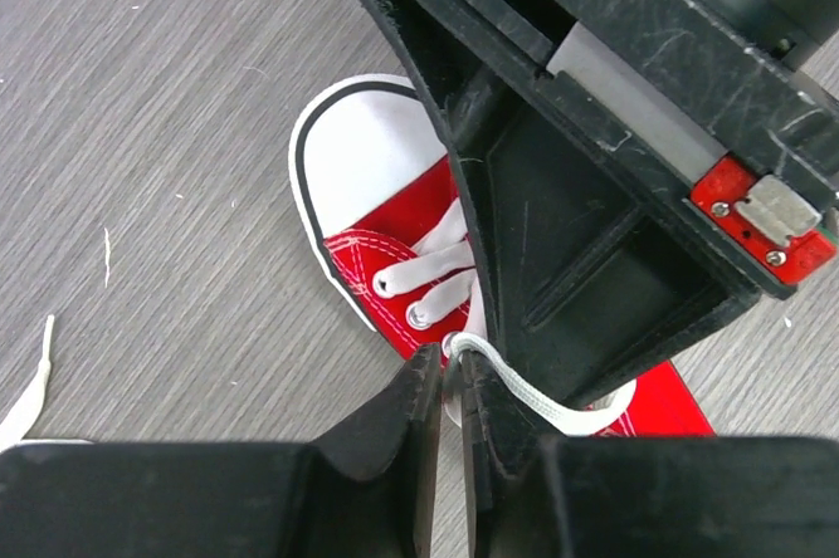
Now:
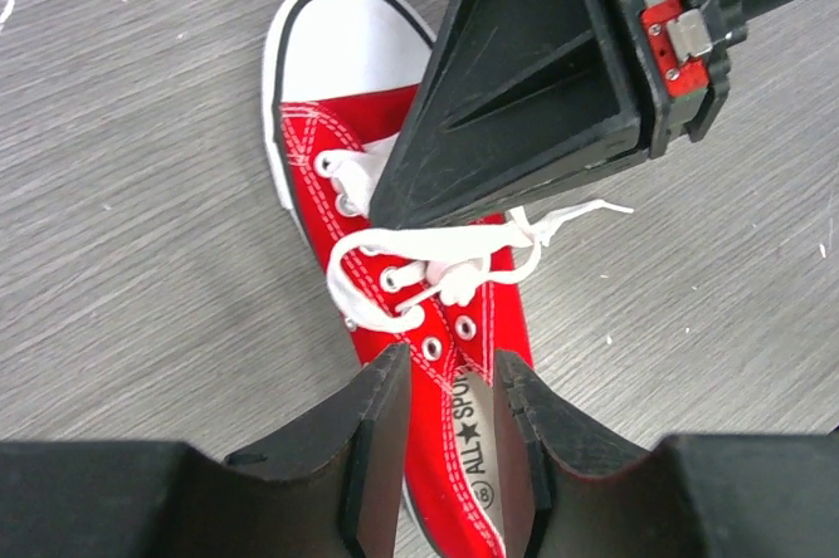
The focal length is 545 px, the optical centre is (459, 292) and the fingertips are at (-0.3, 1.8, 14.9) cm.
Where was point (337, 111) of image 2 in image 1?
[373, 227]
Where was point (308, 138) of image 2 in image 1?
[358, 265]
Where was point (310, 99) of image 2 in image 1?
[345, 228]
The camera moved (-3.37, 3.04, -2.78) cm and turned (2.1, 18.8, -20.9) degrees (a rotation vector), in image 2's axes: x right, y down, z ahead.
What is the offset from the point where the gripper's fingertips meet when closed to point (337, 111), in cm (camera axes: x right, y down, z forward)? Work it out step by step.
Same point in image 1: (373, 227)
Lens distortion: small
Without the rotation = (373, 227) rotated by (-2.1, -18.8, 20.9) degrees = (207, 177)
Shift in x = 207 - 337 = -130 px
Pixels from centre = 207 - 459 = -252 px
Depth = (focal length * move right - pixels from centre * move ahead) / shift = (545 * (-3.37) - (-252) * (-2.78)) / (-130) = (-1836.65 - 700.56) / (-130) = -2537.21 / (-130) = 19.5 cm
Right of the camera = (x - centre x) * depth / focal length = (337 - 459) * 19.5 / 545 = -4.4 cm
Down from the camera = (y - centre y) * depth / focal length = (111 - 292) * 19.5 / 545 = -6.5 cm
From the fingertips = (right, down, depth) - fingertips = (-4.4, -6.5, 19.5) - (-0.3, 1.8, 14.9) = (-4.1, -8.3, 4.6) cm
Would closing now pinch that exact spot? no
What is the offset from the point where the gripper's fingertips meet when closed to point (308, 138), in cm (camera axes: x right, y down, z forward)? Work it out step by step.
Same point in image 1: (358, 265)
Lens distortion: small
Without the rotation = (358, 265) rotated by (-2.1, -18.8, 20.9) degrees = (174, 209)
Shift in x = 174 - 308 = -134 px
Pixels from centre = 174 - 459 = -285 px
Depth = (focal length * move right - pixels from centre * move ahead) / shift = (545 * (-3.37) - (-285) * (-2.78)) / (-134) = (-1836.65 - 792.3) / (-134) = -2628.95 / (-134) = 19.6 cm
Right of the camera = (x - centre x) * depth / focal length = (308 - 459) * 19.6 / 545 = -5.4 cm
Down from the camera = (y - centre y) * depth / focal length = (138 - 292) * 19.6 / 545 = -5.5 cm
From the fingertips = (right, down, depth) - fingertips = (-5.4, -5.5, 19.6) - (-0.3, 1.8, 14.9) = (-5.1, -7.3, 4.7) cm
Would closing now pinch that exact spot? no
